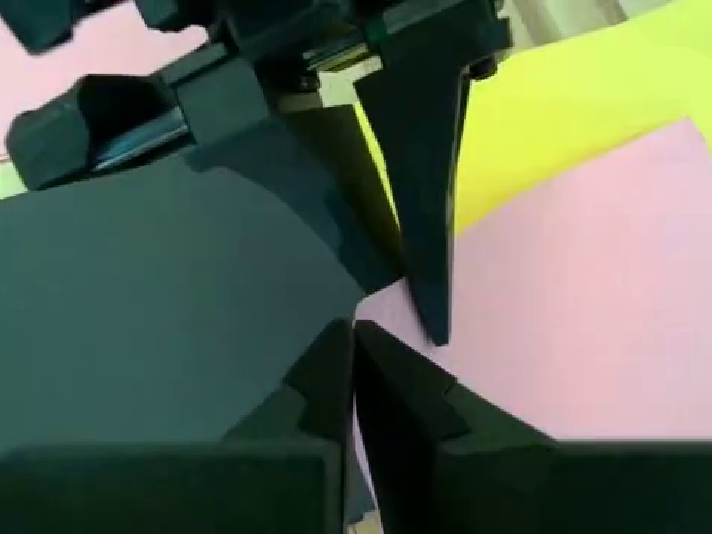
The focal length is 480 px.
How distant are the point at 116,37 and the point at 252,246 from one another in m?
0.196

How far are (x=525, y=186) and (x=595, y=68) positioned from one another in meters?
0.098

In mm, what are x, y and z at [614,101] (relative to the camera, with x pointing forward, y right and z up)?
(313, 159, 102)

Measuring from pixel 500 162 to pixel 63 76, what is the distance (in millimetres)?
304

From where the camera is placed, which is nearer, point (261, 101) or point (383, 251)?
point (261, 101)

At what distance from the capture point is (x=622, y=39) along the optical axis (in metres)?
0.328

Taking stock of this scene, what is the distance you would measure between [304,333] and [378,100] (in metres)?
0.178

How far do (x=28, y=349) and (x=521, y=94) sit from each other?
0.338 metres

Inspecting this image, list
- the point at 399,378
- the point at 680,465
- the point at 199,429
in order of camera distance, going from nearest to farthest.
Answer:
the point at 680,465 → the point at 399,378 → the point at 199,429

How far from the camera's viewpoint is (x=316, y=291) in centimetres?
27.3

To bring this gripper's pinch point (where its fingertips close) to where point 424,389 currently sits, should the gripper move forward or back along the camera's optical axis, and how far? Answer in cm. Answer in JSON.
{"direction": "back", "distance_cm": 3.6}

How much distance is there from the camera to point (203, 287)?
274 millimetres

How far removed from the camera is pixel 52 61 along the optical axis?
0.326 metres

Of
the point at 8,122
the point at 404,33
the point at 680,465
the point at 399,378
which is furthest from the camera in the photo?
the point at 8,122

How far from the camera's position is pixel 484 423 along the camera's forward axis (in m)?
0.064

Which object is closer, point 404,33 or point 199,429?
point 404,33

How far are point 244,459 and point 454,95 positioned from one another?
9.1 cm

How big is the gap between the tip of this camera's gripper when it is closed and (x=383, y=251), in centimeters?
3.2

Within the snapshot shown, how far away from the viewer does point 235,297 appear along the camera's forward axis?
272mm

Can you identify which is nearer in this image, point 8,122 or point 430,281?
point 430,281

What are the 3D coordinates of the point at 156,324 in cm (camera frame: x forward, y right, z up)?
(26.7, -11.5, -3.3)

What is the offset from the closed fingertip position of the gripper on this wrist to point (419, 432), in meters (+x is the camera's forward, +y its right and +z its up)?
(-0.045, 0.008, -0.003)

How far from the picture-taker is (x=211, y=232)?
284 millimetres

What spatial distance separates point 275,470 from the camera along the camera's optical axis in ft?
0.109

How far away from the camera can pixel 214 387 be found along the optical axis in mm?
256

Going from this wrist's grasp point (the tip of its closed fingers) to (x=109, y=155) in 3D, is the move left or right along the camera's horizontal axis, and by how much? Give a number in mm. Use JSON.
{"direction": "left", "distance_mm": 67}

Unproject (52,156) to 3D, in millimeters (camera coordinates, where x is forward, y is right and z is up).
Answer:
(120, -81, 30)
